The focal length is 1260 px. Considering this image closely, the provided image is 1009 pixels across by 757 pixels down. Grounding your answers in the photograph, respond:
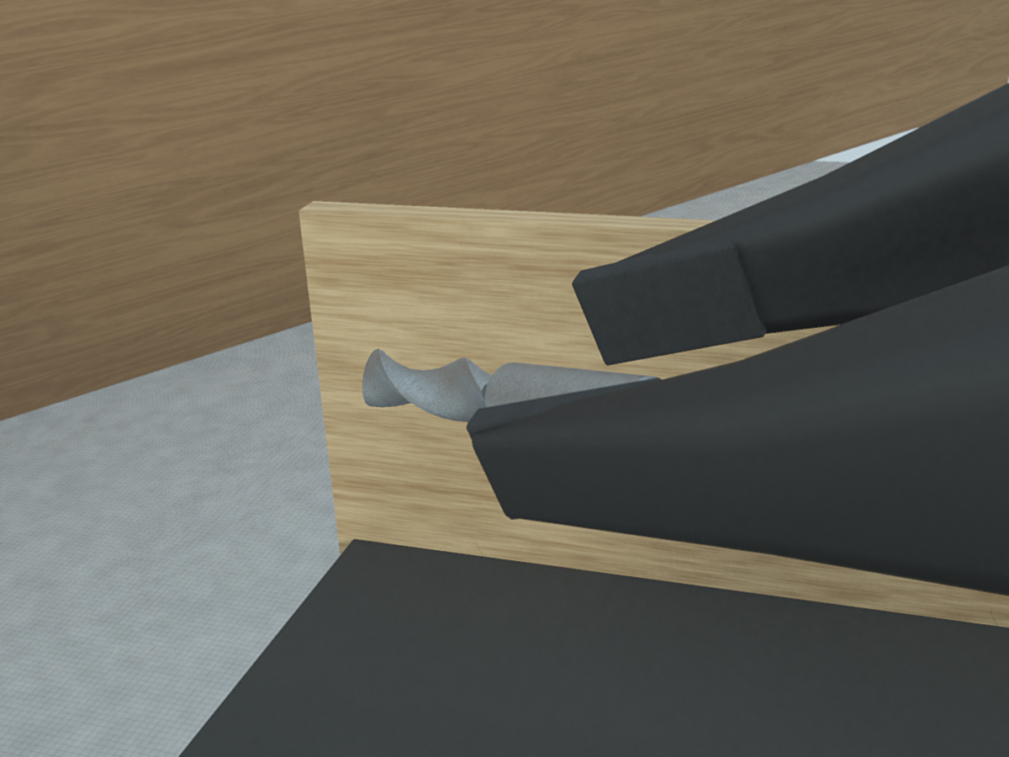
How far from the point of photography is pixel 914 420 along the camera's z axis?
0.498ft

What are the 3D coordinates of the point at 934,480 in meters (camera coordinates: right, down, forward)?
(0.053, 0.013, 0.155)

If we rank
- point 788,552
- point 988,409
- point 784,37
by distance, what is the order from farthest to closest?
point 784,37 → point 788,552 → point 988,409

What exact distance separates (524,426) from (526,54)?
3.43 m

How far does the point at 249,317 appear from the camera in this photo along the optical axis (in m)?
3.17

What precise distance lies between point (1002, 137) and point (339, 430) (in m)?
0.64

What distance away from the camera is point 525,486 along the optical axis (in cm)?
20.4

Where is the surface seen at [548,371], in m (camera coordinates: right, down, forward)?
(0.008, -0.001, 0.223)

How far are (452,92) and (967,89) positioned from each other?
261.2 cm

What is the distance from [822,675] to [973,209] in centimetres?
52.4

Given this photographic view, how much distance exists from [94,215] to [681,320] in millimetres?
2784

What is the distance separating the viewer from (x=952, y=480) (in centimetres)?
15.3

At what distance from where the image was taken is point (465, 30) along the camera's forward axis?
334.9 cm

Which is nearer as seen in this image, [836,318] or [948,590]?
[836,318]

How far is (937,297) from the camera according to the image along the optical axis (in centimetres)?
16.0

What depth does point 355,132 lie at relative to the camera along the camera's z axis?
3.22 metres

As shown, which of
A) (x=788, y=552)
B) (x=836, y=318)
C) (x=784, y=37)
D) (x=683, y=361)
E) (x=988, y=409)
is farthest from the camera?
(x=784, y=37)

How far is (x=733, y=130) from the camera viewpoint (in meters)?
4.17

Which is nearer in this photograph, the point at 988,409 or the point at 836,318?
the point at 988,409

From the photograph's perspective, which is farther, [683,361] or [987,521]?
[683,361]

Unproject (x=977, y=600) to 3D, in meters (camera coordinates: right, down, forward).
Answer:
(0.272, 0.127, 0.721)

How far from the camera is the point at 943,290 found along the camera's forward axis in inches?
6.36

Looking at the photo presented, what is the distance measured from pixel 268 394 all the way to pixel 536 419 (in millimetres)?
2749
